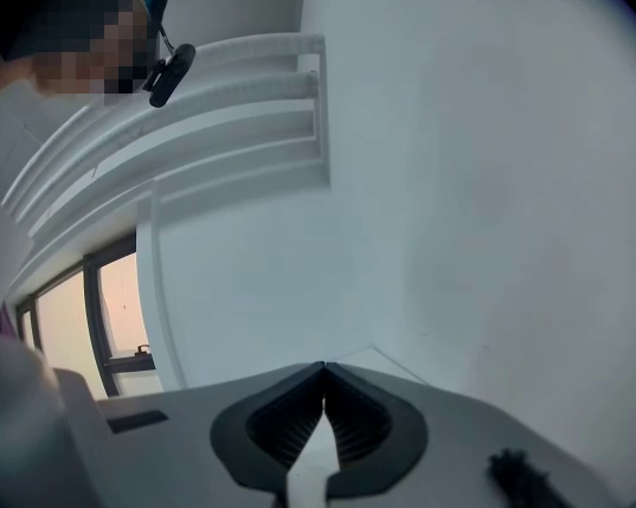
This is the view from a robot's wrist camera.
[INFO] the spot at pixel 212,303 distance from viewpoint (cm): 70.7
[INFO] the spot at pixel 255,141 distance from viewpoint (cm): 94.6
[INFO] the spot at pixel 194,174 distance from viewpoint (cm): 85.7
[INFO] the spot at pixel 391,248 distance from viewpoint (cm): 48.8
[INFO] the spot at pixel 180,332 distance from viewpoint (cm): 65.5
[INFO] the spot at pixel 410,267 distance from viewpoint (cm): 41.7
